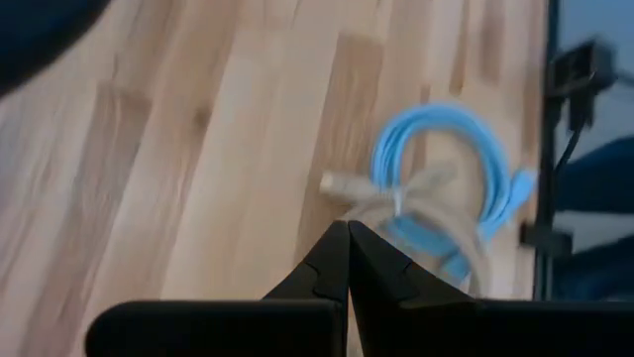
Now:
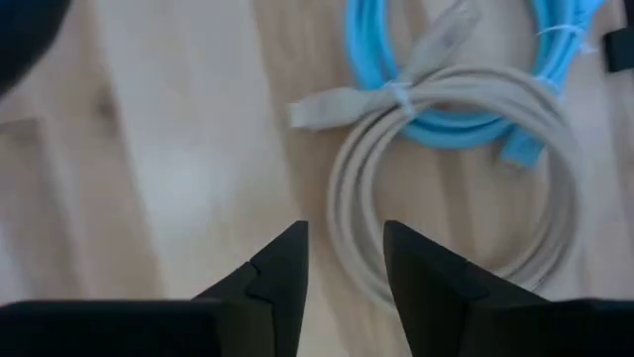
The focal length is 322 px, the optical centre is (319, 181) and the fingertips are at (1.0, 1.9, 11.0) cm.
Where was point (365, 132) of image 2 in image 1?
[363, 211]
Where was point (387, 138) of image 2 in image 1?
[377, 221]
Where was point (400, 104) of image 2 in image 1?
[394, 204]
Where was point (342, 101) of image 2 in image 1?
[359, 184]
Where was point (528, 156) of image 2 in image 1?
[459, 274]
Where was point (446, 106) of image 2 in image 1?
[418, 219]
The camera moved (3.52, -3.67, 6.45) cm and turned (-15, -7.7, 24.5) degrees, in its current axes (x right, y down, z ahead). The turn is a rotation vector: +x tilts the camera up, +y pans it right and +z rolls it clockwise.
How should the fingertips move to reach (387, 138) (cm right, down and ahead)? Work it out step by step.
Same point in image 1: (377, 221)
Lens distortion: small
Corrected for the turn = (377, 221) rotated by (15, 7.7, -24.5) degrees = (417, 100)
Shift in y = 100 - 138 = -38 px
Pixels from centre = 100 - 181 = -81 px
Depth = (focal length × move down - pixels from centre × move ahead) / shift = (322 × (-3.67) - (-81) × 6.45) / (-38) = (-1181.74 - (-522.45)) / (-38) = -659.29 / (-38) = 17.3 cm
Right of the camera = (x - centre x) × depth / focal length = (387 - 319) × 17.3 / 322 = 3.7 cm
Down from the camera = (y - centre y) × depth / focal length = (138 - 181) × 17.3 / 322 = -2.3 cm
From the fingertips = (right, down, depth) - fingertips = (3.7, -2.3, 17.3) - (1.0, 1.9, 11.0) = (2.7, -4.2, 6.3) cm
Is that point where the fingertips would close? no
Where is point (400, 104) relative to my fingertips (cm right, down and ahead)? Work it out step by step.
Same point in image 1: (394, 204)
Lens distortion: small
Corrected for the turn = (394, 204) rotated by (15, 7.7, -24.5) degrees = (428, 75)
Shift in y = 75 - 104 = -29 px
Pixels from centre = 75 - 181 = -106 px
Depth = (focal length × move down - pixels from centre × move ahead) / shift = (322 × (-3.67) - (-106) × 6.45) / (-29) = (-1181.74 - (-683.7)) / (-29) = -498.04 / (-29) = 17.2 cm
Right of the camera = (x - centre x) × depth / focal length = (400 - 319) × 17.2 / 322 = 4.3 cm
Down from the camera = (y - centre y) × depth / focal length = (104 - 181) × 17.2 / 322 = -4.1 cm
From the fingertips = (right, down, depth) - fingertips = (4.3, -4.1, 17.2) - (1.0, 1.9, 11.0) = (3.3, -6.0, 6.2) cm
Is that point where the fingertips would close? no
